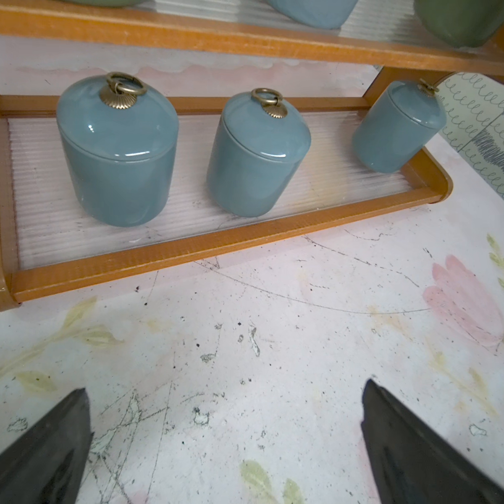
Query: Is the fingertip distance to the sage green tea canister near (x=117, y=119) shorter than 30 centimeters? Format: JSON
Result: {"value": true}
